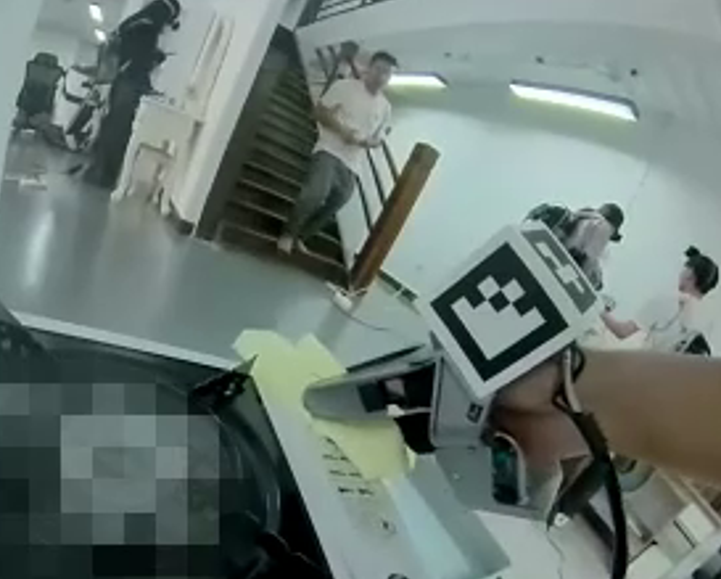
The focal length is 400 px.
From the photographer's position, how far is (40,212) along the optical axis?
1895 millimetres

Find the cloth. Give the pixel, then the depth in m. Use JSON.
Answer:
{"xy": [289, 374], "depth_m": 0.319}

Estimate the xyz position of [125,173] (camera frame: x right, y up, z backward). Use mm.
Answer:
(-1650, 957, -2666)

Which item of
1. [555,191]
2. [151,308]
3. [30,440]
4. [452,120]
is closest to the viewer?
[30,440]

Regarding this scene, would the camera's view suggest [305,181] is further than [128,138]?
Yes

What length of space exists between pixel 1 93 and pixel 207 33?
287.6 cm

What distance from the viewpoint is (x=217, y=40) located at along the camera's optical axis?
109.95 inches

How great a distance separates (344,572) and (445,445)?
92mm

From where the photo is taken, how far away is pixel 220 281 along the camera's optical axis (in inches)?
90.39

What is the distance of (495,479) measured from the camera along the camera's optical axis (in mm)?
231

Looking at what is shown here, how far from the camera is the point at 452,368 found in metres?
0.23

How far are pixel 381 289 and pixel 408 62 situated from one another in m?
2.52

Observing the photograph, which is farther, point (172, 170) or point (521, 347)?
point (172, 170)

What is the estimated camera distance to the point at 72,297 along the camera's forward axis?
1430 mm

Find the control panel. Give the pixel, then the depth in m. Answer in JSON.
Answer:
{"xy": [386, 519], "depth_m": 0.238}

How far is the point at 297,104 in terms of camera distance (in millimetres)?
4181

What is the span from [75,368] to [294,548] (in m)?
0.17

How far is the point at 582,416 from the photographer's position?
218 mm

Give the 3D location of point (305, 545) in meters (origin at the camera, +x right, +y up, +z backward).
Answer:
(-0.022, -0.133, -0.182)
